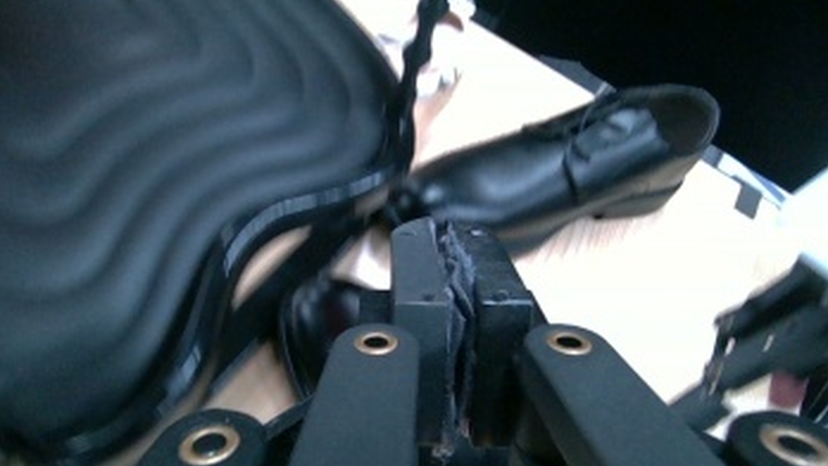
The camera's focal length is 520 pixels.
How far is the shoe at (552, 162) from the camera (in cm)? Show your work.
True size ≈ 7.4 cm
Endpoints: (540, 125), (572, 220)
Apparent size = √((572 - 540)² + (220 - 125)²) = 100 px
Distance from the camera = focal length × true size / apparent size = 520 × 7.4 / 100 = 38.5 cm
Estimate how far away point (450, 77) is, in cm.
47.9
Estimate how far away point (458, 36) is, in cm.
54.2
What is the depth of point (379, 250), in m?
0.385
